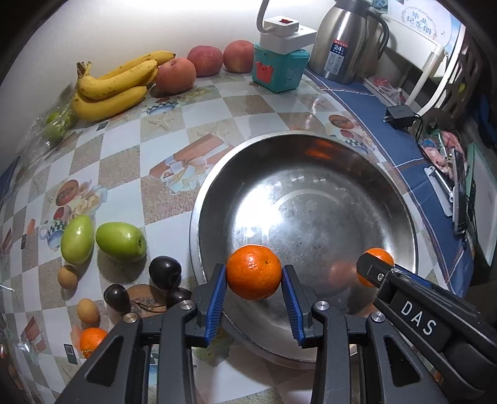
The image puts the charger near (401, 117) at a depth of 0.274 m.
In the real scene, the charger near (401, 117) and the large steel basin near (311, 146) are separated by 0.295 m, point to point.
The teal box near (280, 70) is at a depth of 0.241 m.
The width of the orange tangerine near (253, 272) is 0.034 m.
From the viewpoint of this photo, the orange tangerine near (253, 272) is 0.106 m away.
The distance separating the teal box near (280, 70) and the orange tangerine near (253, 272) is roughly 0.308 m.
